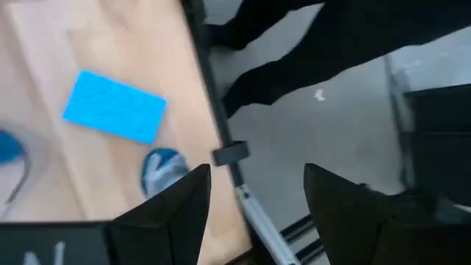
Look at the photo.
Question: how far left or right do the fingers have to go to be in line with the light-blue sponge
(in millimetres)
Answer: left: 167 millimetres

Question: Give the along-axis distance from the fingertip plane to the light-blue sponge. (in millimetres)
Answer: 189 millimetres

